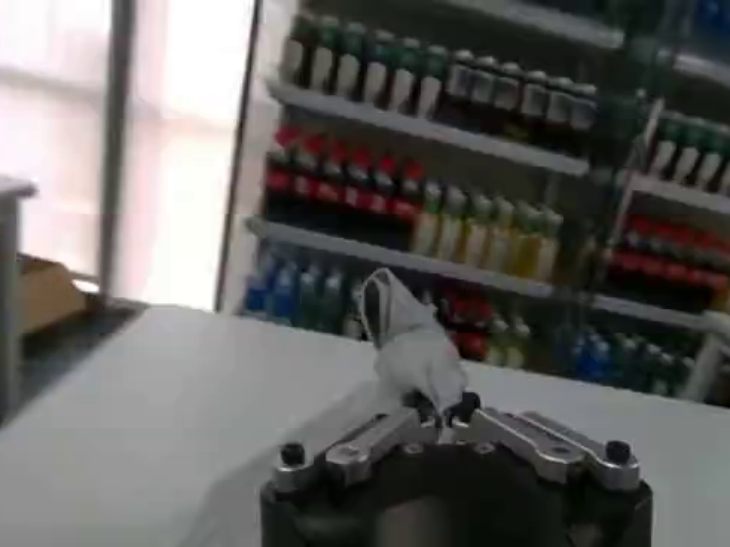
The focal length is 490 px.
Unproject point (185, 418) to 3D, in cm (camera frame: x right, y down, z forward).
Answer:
(-15.1, 12.3, 42.7)

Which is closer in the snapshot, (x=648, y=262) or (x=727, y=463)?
(x=727, y=463)

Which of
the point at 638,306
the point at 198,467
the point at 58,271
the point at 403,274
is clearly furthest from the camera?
the point at 58,271

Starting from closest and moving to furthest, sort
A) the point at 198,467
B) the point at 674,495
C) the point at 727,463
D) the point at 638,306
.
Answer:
the point at 198,467
the point at 674,495
the point at 727,463
the point at 638,306

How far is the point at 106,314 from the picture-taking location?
2131 millimetres

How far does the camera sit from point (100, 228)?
202.0 centimetres

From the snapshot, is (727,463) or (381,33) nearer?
(727,463)

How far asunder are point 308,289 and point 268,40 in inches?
25.83

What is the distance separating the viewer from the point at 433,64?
130.9 cm

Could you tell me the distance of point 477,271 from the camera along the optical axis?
1.37 m

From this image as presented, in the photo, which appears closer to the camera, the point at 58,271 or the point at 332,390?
the point at 332,390

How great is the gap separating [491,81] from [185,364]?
3.699ft

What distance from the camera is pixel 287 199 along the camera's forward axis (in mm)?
1382

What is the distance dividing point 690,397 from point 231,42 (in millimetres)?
1912

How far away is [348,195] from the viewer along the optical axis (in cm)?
134.7

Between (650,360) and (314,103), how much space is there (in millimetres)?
1248

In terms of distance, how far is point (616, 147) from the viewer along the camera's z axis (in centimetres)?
120.3

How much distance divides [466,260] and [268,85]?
2.327 ft

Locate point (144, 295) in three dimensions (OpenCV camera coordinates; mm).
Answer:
(-906, 90, 2119)

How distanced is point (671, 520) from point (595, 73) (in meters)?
1.36

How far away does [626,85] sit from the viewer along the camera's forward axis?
1.20 meters

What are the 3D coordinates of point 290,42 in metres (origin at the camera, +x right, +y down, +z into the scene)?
(-0.190, -0.599, 1.297)

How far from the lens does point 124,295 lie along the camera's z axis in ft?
6.96
